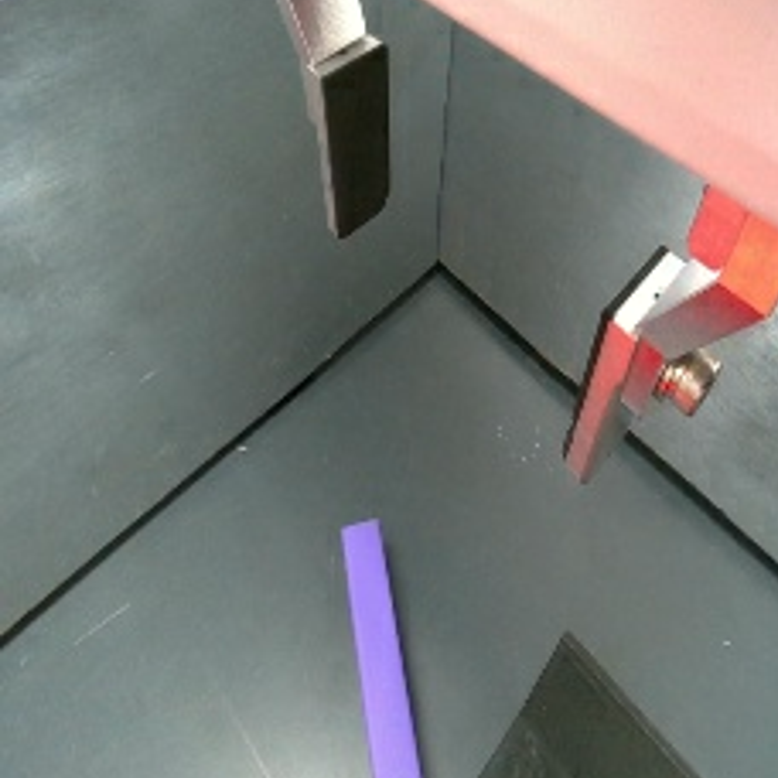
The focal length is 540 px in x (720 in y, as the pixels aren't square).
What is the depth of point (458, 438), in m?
0.344
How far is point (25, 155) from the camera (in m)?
0.273
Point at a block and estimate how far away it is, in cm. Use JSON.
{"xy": [397, 769], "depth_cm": 22.6}
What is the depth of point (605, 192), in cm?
34.5
